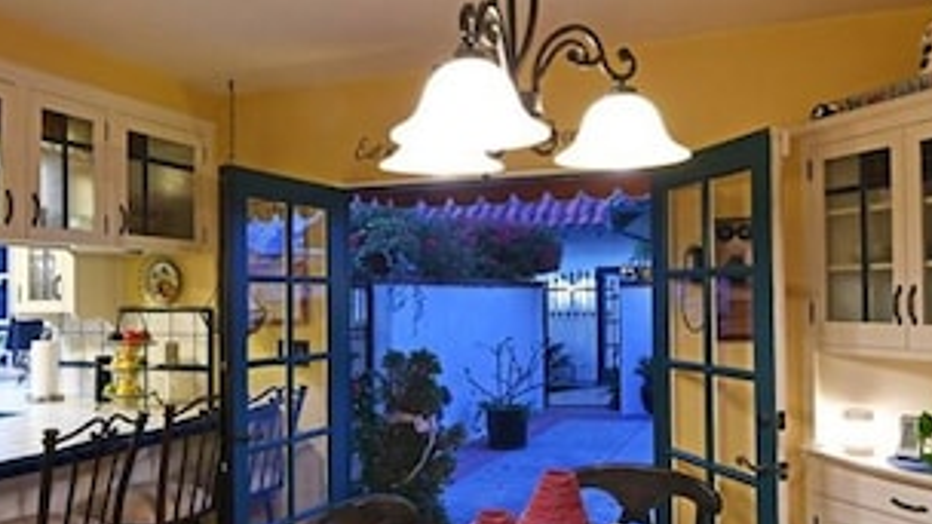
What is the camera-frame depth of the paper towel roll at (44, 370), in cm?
405.9
